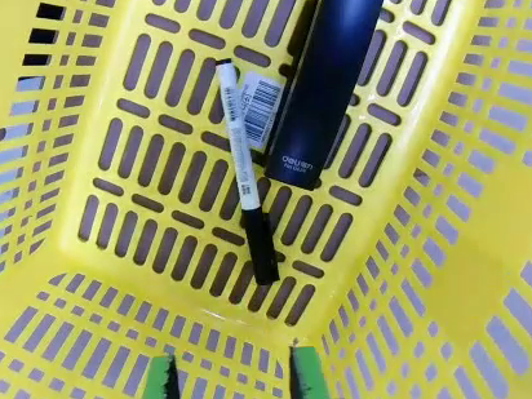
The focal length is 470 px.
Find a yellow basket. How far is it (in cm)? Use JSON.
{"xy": [17, 230], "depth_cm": 25.3}
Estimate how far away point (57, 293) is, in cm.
28.1
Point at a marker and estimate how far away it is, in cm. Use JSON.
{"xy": [258, 233], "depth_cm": 27.5}
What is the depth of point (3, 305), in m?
0.251
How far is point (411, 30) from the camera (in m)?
0.229
